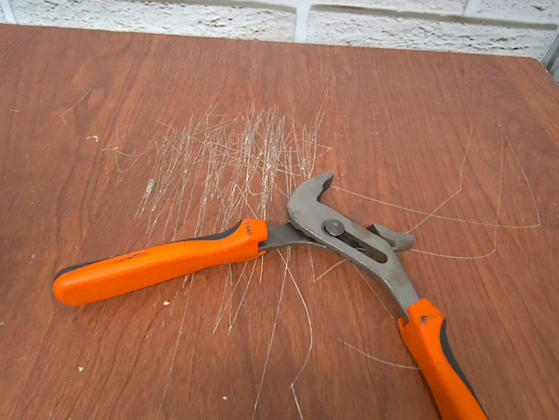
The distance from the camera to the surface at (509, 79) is 0.364 metres.
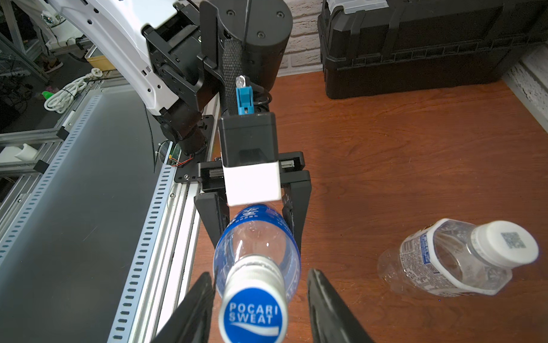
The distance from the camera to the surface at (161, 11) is 0.210 metres.
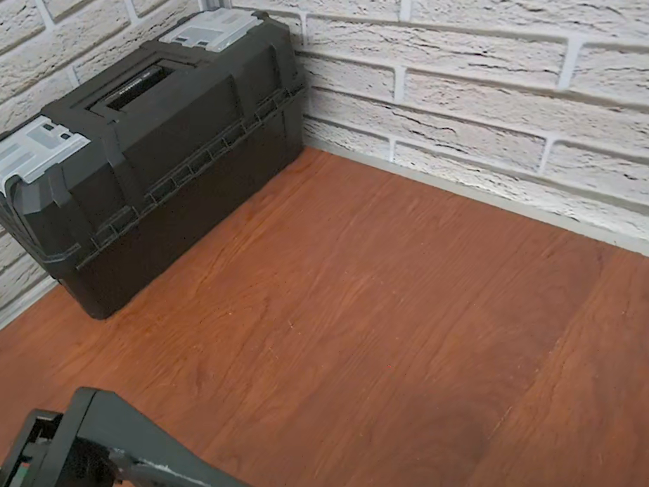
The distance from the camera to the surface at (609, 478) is 0.402 metres.
